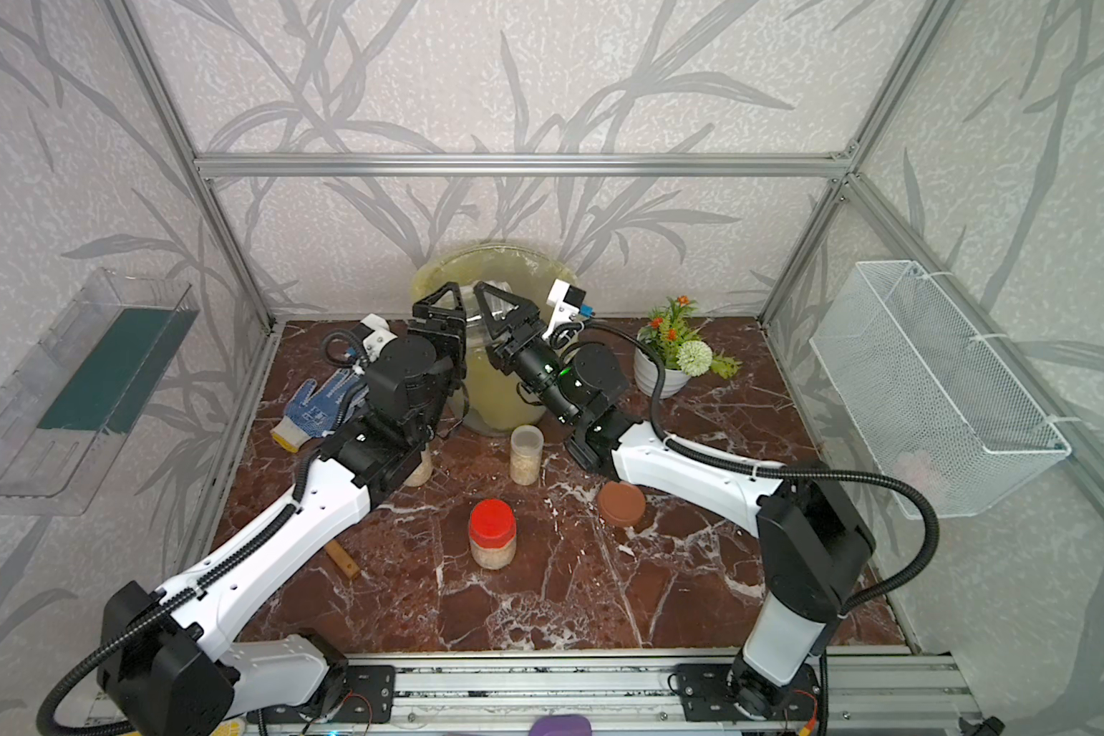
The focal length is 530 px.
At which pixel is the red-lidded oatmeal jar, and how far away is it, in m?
(492, 525), 0.780 m
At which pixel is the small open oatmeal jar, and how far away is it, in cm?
(526, 451), 91.6 cm
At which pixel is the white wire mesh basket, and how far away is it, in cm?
(966, 439), 61.5 cm
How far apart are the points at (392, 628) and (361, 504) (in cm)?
40.4
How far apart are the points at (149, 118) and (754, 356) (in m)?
1.24
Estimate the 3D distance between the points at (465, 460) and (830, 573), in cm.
63.5
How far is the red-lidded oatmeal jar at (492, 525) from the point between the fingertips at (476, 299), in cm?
33.4
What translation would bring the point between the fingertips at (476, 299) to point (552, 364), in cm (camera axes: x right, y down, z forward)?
9.8, 8.7, -4.6
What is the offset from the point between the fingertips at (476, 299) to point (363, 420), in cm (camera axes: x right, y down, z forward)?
-11.9, 15.0, -13.5
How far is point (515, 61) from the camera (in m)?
0.85
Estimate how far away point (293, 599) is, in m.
0.84
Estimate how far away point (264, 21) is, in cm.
79.9
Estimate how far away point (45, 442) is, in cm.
64.5
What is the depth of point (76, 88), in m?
0.72
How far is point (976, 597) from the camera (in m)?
0.74
